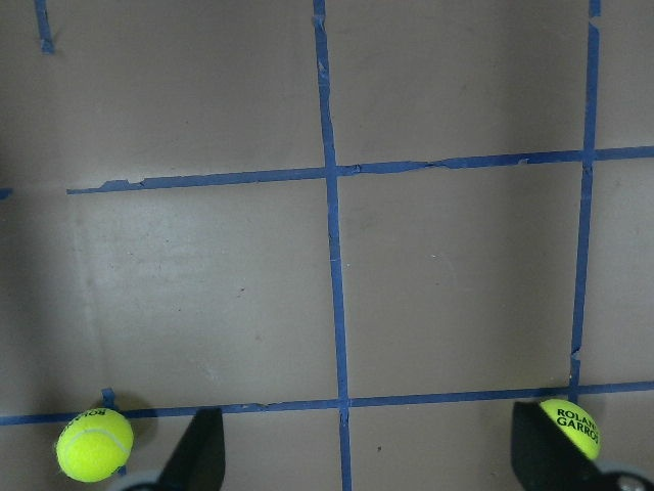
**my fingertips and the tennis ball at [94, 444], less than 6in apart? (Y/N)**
N.

